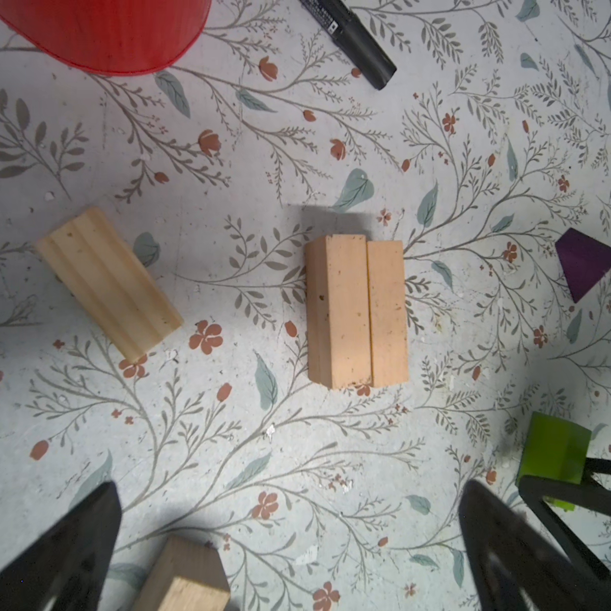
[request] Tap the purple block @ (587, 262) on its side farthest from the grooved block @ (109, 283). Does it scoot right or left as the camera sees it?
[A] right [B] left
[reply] B
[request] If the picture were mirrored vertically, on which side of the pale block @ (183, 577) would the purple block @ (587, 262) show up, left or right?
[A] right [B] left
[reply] A
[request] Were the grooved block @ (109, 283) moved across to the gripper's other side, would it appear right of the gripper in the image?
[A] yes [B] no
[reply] A
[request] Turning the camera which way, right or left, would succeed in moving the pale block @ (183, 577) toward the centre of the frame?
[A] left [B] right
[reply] A
